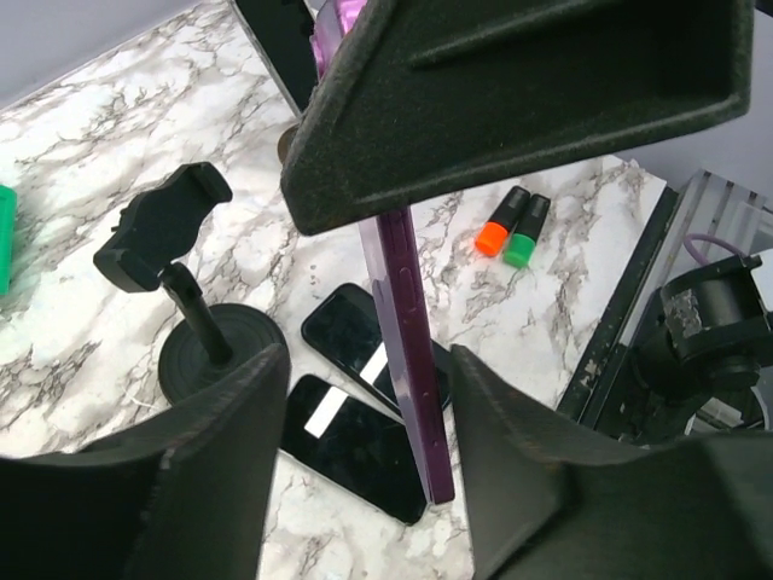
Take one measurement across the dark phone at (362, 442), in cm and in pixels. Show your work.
Actual span ≈ 6.6 cm
Opposite edges: (338, 484), (380, 413)
Span in the image = √((380 - 338)² + (484 - 413)²) = 82 px
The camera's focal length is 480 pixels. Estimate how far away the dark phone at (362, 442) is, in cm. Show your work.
Depth = focal length · actual span / span in the image = 480 · 6.6 / 82 = 38.6 cm
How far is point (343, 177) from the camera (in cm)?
8.9
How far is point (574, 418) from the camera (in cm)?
43.3
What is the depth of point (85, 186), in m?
0.513
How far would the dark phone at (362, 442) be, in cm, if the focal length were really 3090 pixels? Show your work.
Depth = focal length · actual span / span in the image = 3090 · 6.6 / 82 = 248.7 cm
